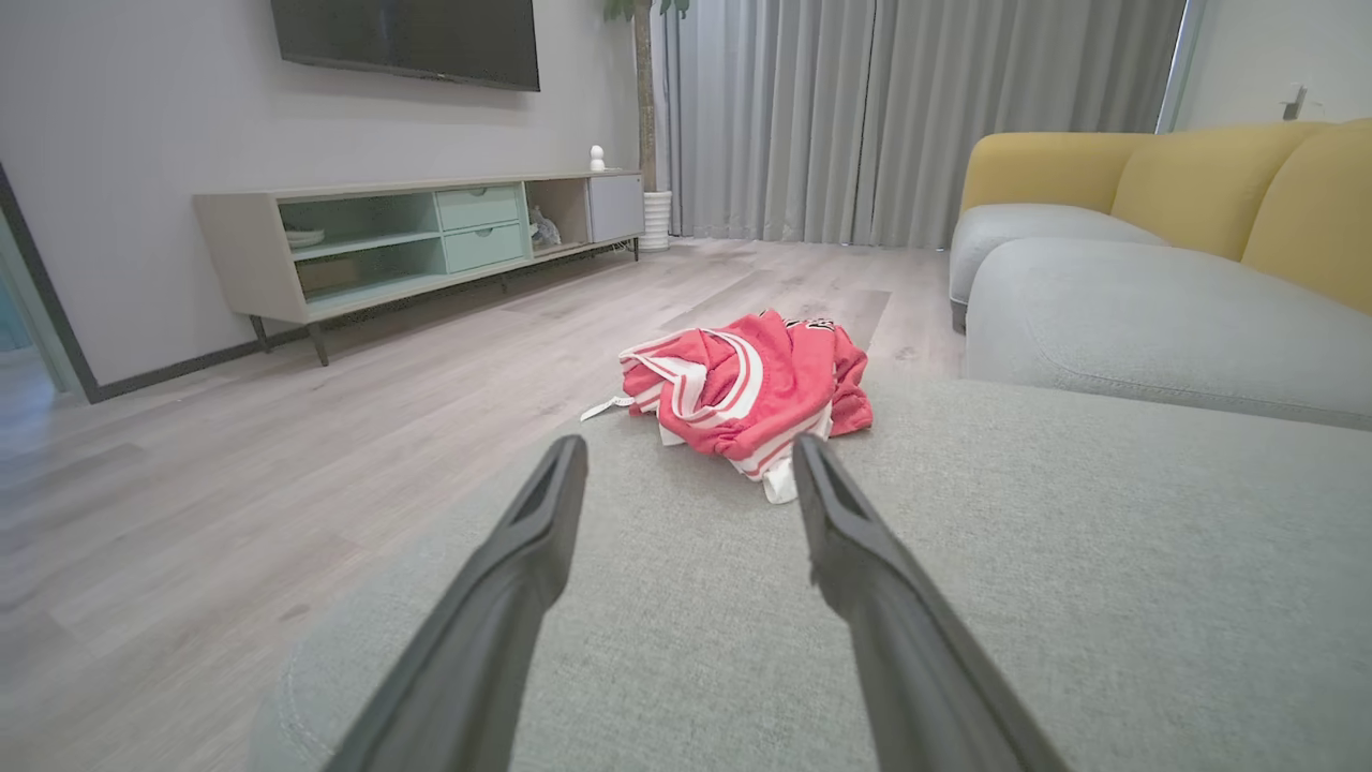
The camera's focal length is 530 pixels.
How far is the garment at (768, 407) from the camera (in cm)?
38.6
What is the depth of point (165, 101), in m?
1.364
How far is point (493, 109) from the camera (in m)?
2.380
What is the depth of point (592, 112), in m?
3.003
